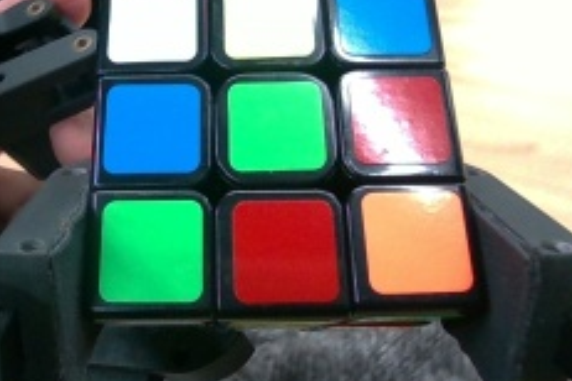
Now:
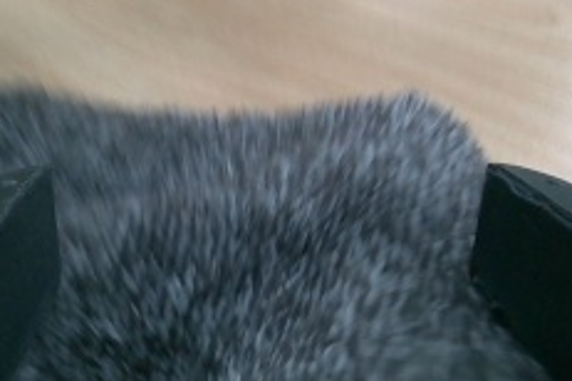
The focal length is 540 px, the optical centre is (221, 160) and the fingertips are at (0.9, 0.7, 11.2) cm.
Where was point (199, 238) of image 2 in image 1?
[319, 374]
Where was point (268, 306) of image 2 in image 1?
out of view
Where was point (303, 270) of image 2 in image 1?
out of view
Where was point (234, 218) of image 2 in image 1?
[341, 360]
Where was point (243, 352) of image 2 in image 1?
out of view
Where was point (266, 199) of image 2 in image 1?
[362, 346]
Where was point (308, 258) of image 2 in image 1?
out of view
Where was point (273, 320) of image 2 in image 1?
out of view
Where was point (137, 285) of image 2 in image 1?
out of view
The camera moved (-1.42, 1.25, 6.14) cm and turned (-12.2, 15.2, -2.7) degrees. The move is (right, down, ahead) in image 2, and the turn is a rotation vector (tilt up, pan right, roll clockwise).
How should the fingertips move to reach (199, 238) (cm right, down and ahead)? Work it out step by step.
In image 1: (319, 374)
Lens distortion: small
Corrected for the turn = (319, 374) rotated by (12.2, -15.2, 2.7) degrees = (166, 248)
Parallax in x = 166 - 199 = -33 px
Pixels from centre = 166 - 221 = -55 px
Depth = (focal length · move right - pixels from centre · move ahead) / parallax = (540 · (-1.42) - (-55) · 6.14) / (-33) = (-766.8 - (-337.7)) / (-33) = -429.1 / (-33) = 13.0 cm
Right of the camera = (x - centre x) · depth / focal length = (199 - 221) · 13.0 / 540 = -0.5 cm
Down from the camera = (y - centre y) · depth / focal length = (238 - 160) · 13.0 / 540 = 1.9 cm
Offset = (right, down, depth) - fingertips = (-0.5, 1.9, 13.0) - (0.9, 0.7, 11.2) = (-1.4, 1.2, 1.8) cm
Is that point where the fingertips would close? maybe
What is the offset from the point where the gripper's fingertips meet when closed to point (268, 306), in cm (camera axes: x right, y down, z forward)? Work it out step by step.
In image 1: out of view, so can't triangulate
Depth ≈ 11.9 cm
Right of the camera = (x - centre x) · depth / focal length = (268 - 221) · 11.9 / 540 = 1.0 cm
Down from the camera = (y - centre y) · depth / focal length = (306 - 160) · 11.9 / 540 = 3.2 cm
Offset = (right, down, depth) - fingertips = (1.0, 3.2, 11.9) - (0.9, 0.7, 11.2) = (0.1, 2.5, 0.7) cm
Is that point where the fingertips would close? no
